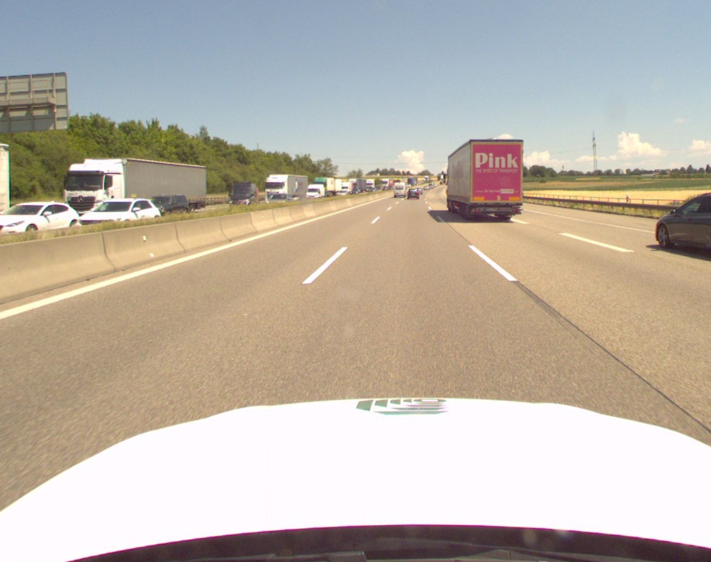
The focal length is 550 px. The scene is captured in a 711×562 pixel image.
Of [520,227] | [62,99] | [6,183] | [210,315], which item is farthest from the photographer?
[62,99]

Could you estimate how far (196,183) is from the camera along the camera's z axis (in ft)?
155

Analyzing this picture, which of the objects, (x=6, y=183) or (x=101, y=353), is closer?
(x=101, y=353)

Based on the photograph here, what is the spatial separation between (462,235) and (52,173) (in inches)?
2129

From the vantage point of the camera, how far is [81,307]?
8138 millimetres

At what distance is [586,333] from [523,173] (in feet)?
65.4

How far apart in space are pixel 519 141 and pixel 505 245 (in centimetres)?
1070

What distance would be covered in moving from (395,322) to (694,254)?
964 centimetres

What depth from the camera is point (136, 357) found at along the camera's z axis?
5588 mm

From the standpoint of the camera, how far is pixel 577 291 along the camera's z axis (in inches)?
326

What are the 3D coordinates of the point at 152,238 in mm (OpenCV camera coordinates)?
(-4783, -1067, 13571)

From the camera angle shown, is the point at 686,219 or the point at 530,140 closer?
the point at 686,219

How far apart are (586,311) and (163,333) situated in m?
5.11

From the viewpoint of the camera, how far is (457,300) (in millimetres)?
7821

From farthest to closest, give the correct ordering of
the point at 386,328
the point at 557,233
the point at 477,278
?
the point at 557,233 → the point at 477,278 → the point at 386,328

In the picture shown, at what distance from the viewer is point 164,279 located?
1064cm

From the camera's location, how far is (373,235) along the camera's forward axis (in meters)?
19.7

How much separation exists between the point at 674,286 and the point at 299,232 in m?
15.7

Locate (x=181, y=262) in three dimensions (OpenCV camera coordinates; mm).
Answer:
(-3944, -487, 13170)

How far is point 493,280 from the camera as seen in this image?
9482 mm

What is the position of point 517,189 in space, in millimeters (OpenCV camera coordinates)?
(7608, -4188, 24862)

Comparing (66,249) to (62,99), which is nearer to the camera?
(66,249)

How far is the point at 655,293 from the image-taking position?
8054mm
